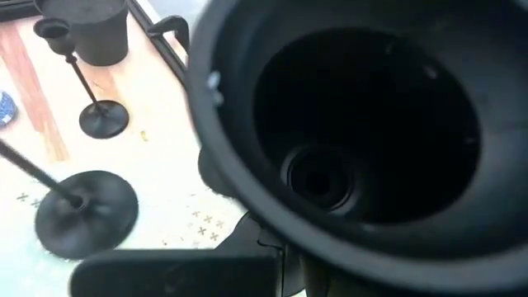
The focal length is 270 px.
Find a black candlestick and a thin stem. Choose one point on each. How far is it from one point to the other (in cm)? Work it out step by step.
Black candlestick: pixel (87, 213), depth ~ 19.2 cm
Thin stem: pixel (21, 162), depth ~ 13.2 cm
Offset across the image ~ 4.1 cm
Depth offset = 19.2 - 13.2 = 6.0 cm
Straight-line distance = sqrt(offset across the image**2 + depth offset**2) = sqrt(4.1**2 + 6.0**2) = 7.3 cm
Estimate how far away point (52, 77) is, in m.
0.438
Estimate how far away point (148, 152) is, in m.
0.408
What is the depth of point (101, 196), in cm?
20.2
